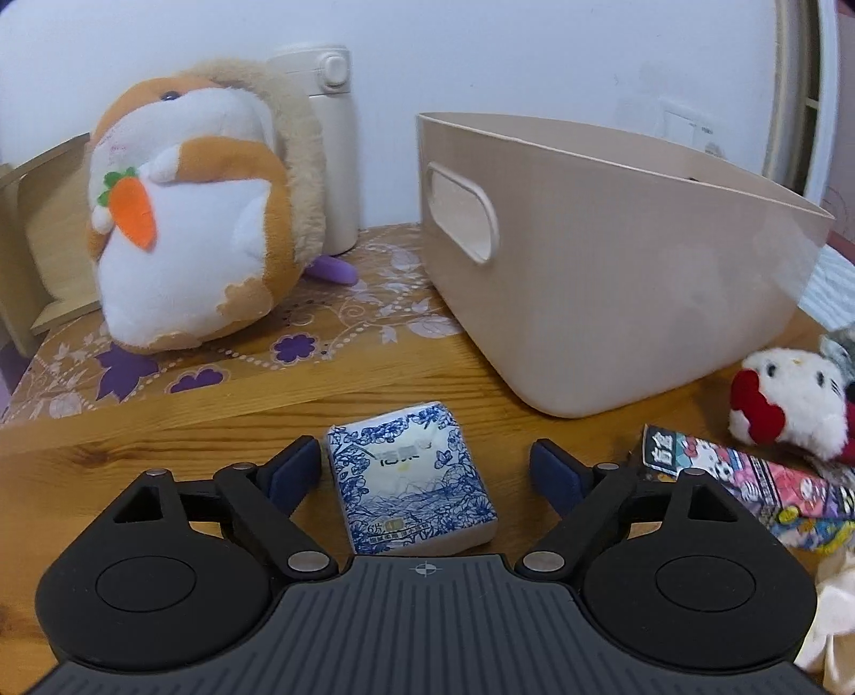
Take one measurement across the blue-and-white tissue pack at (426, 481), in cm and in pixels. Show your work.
Real span ≈ 4.4 cm
Edges: (341, 504), (475, 468)
Span in the image = √((475 − 341)² + (504 − 468)²) = 139 px
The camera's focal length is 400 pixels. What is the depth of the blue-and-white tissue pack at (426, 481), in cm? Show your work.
Distance from the camera = focal length × real span ÷ span in the image = 400 × 4.4 ÷ 139 = 12.7 cm
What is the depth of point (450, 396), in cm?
19.5
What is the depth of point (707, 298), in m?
0.137
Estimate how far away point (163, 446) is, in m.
0.160
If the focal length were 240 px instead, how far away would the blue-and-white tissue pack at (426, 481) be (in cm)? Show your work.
Distance from the camera = focal length × real span ÷ span in the image = 240 × 4.4 ÷ 139 = 7.6 cm
